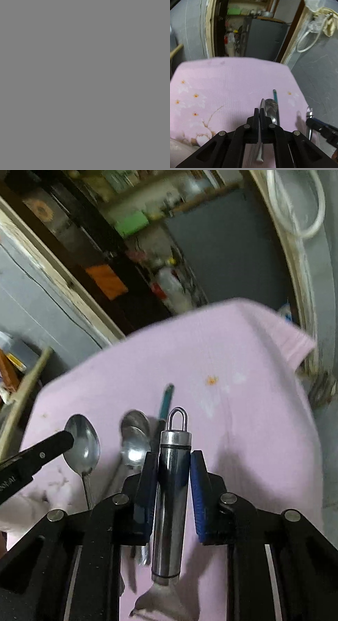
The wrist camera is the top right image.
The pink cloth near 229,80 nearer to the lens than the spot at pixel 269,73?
Yes.
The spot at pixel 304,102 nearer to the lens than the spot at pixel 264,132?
No.
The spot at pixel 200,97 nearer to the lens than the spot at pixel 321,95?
Yes.
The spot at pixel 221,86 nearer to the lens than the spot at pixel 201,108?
No.
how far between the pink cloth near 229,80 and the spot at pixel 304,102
23.8 cm.
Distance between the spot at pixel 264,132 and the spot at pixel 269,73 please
21.4 cm.
